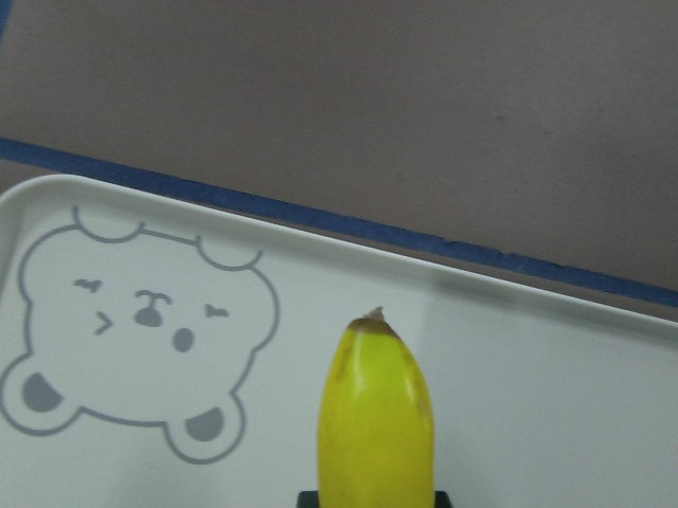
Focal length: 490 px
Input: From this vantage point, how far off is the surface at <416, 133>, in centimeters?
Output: Approximately 26.9 centimeters.
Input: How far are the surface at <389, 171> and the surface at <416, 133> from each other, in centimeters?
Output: Looks like 2.8 centimeters.
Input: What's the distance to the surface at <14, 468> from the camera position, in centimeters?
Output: Around 20.2 centimeters.
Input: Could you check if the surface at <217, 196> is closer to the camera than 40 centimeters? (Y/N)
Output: Y
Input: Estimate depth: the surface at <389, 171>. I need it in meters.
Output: That's 0.261 meters.
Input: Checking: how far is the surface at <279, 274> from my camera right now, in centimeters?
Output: It's about 23.7 centimeters away.
